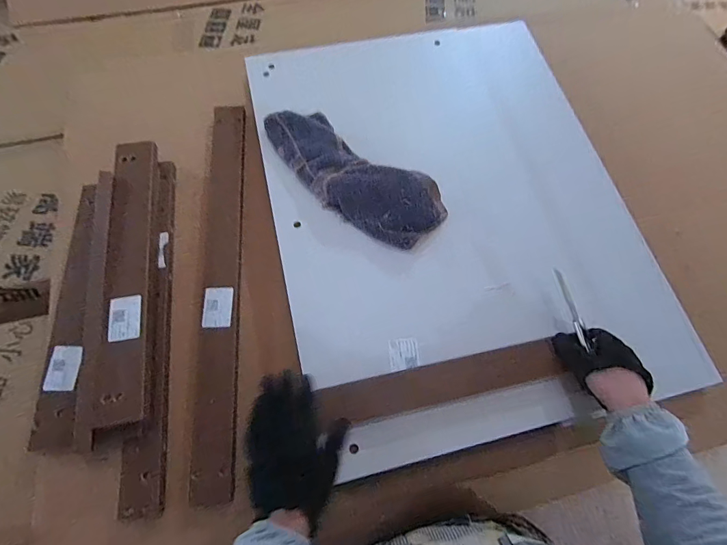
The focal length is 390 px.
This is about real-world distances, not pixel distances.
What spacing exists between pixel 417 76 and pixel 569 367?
1.896 feet

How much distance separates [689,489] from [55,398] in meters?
0.742

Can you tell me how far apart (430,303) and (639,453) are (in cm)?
28.5

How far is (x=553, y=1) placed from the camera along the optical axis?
3.364ft

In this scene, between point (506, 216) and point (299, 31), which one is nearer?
point (506, 216)

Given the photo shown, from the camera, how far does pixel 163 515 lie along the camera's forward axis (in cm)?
49.2

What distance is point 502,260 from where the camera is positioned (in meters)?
0.583

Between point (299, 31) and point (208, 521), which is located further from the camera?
point (299, 31)

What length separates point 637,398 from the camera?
0.441 m

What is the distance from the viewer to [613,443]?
43.2 cm

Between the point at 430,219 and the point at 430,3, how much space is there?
2.104 ft

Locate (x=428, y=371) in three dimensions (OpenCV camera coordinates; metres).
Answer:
(0.088, 0.134, 0.527)

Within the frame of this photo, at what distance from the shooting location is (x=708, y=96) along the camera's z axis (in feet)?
2.929

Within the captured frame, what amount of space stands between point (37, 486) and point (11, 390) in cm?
14.6

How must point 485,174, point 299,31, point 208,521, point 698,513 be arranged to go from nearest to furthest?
point 698,513
point 208,521
point 485,174
point 299,31

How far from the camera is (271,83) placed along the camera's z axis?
2.253 ft

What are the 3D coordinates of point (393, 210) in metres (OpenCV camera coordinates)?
(0.044, -0.090, 0.571)

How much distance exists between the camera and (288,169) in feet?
2.050

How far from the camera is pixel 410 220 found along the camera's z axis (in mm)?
574

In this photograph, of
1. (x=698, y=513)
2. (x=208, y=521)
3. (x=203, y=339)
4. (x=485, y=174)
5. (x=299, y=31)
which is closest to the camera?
(x=698, y=513)

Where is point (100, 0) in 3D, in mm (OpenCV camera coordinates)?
(-725, -752, 1095)

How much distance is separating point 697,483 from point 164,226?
741 millimetres

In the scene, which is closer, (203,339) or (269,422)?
(269,422)
